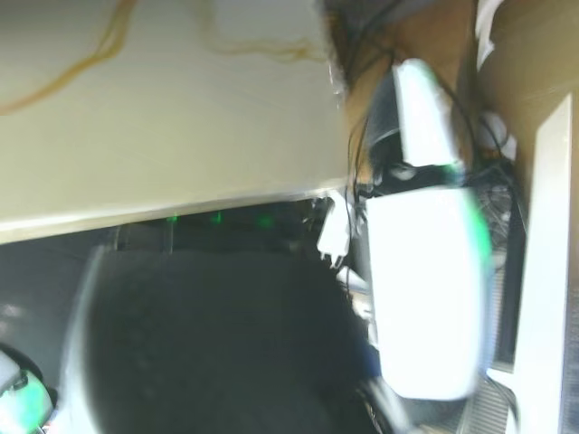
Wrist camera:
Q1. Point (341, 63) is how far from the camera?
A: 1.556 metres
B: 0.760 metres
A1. B

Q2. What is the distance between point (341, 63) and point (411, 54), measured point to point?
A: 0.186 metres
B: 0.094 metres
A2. A

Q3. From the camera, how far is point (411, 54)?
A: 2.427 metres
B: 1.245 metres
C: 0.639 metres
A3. C

